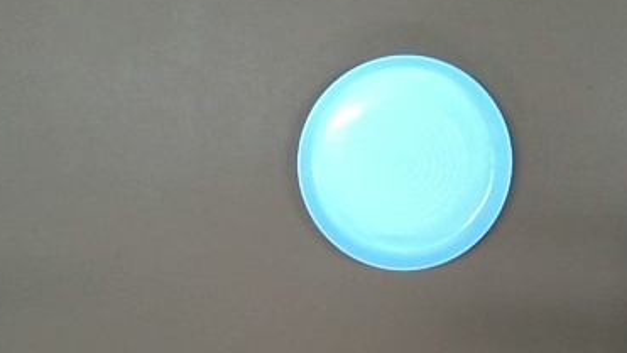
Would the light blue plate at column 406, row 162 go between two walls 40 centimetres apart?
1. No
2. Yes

2

